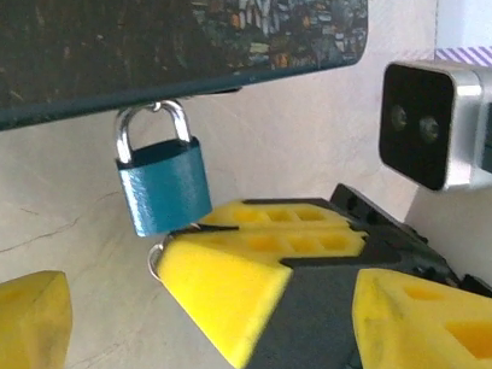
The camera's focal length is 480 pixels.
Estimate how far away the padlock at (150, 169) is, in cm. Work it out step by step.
True size ≈ 2.4 cm
Edges: (120, 177), (201, 157)
Size in the image = √((201 - 120)² + (177 - 157)²) = 83 px
Distance = focal length × true size / size in the image = 480 × 2.4 / 83 = 13.9 cm
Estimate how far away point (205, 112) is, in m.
0.219
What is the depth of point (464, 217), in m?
0.165
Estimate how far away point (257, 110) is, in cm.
25.4
